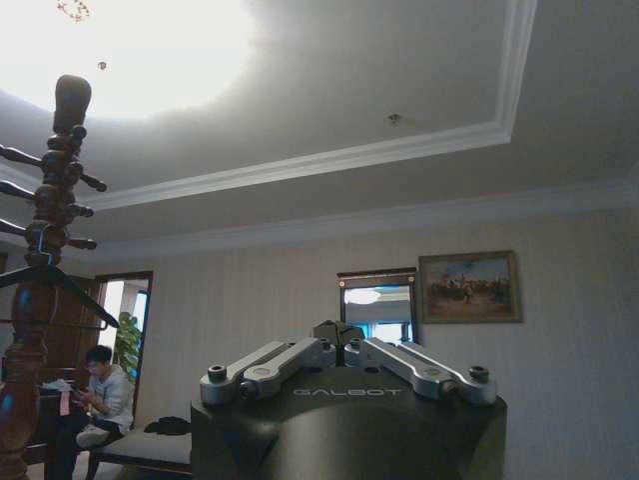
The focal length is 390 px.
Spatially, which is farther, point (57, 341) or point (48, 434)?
point (57, 341)

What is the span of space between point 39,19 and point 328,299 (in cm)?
296.1

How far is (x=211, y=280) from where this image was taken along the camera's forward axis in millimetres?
4419

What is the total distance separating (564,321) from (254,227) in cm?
308.5

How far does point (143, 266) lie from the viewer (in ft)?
15.864

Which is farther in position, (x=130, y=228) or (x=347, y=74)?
(x=130, y=228)

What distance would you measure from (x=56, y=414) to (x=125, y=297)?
2.001 m

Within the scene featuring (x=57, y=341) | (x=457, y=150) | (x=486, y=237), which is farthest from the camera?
(x=57, y=341)

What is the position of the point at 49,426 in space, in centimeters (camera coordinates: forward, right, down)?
(312.3, -213.8, 147.6)

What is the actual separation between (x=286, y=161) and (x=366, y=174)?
66.7cm

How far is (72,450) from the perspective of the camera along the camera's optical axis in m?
3.118

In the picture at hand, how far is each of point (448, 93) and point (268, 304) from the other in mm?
2645

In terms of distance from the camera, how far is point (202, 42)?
1998mm

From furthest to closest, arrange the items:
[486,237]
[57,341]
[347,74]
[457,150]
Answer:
[57,341]
[486,237]
[457,150]
[347,74]

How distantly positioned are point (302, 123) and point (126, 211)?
227.7 centimetres

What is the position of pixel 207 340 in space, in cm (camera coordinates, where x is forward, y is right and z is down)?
(422.0, -116.0, 104.9)

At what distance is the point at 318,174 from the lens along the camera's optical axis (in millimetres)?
3166

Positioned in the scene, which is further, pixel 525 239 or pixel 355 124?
pixel 525 239

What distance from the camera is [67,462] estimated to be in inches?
121.48

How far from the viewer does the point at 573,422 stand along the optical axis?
2899mm

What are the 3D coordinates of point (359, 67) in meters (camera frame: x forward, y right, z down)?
(2.170, 0.253, -0.980)

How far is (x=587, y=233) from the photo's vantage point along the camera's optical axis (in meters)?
3.214

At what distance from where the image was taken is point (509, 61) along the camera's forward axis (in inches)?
81.22
